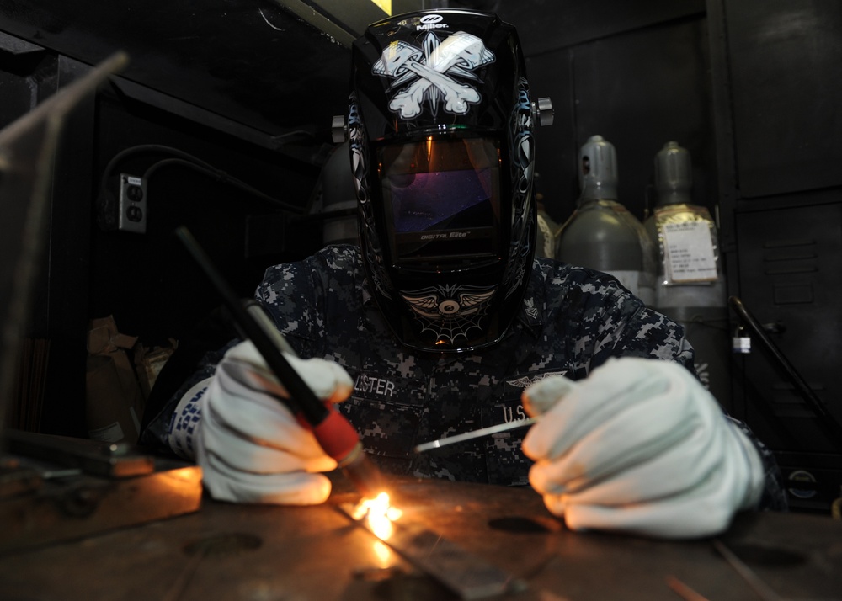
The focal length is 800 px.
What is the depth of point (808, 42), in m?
1.106
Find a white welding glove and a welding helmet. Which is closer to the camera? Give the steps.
White welding glove: pixel (639, 452), depth ≈ 51.2 cm
Welding helmet: pixel (444, 174), depth ≈ 81.5 cm
Comparison: 51.2 < 81.5
Closer: white welding glove
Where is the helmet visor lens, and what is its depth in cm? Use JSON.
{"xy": [442, 199], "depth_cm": 81.8}
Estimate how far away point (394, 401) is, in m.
0.861
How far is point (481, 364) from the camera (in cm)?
87.3
